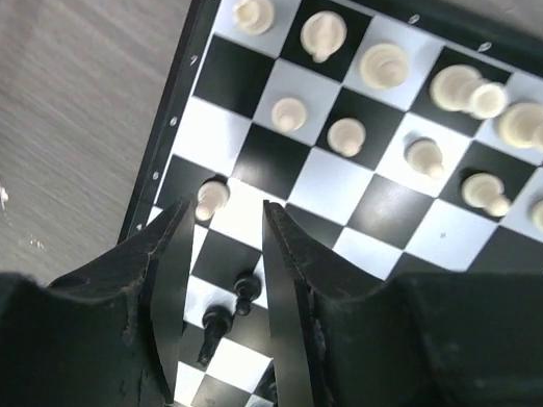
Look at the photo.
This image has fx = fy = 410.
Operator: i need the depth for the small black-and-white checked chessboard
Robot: Approximately 7.8 inches
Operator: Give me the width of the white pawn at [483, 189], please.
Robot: Approximately 0.8 inches
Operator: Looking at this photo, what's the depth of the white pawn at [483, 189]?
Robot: Approximately 7.0 inches
